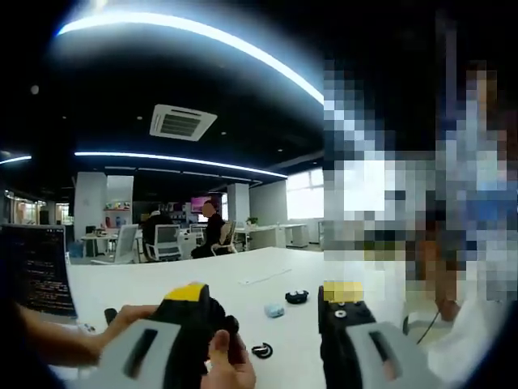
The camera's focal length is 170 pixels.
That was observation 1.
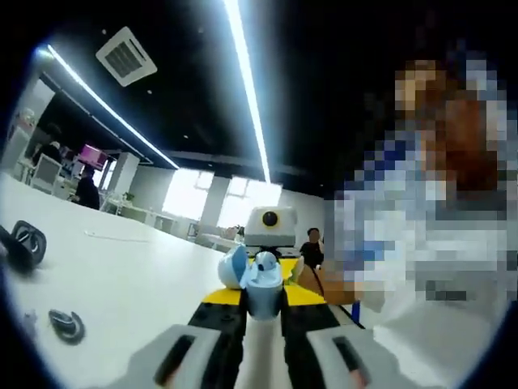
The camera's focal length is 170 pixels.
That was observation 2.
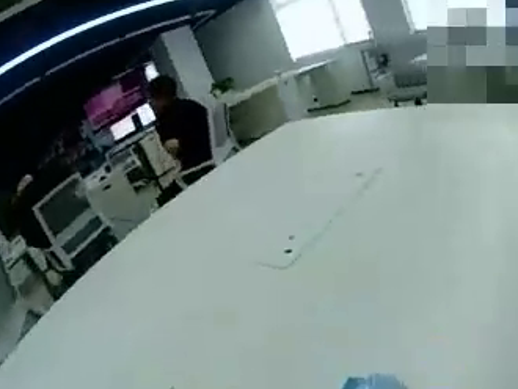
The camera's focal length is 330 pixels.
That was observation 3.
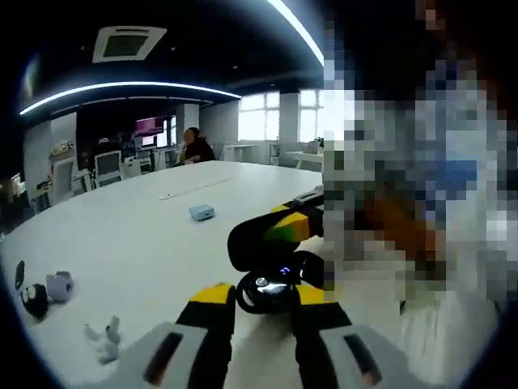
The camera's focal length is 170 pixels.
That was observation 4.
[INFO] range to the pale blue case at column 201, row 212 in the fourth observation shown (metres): 0.34
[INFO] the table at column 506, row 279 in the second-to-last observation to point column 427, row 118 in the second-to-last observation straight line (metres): 0.61
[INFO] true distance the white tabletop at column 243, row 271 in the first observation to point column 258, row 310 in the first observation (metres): 0.41
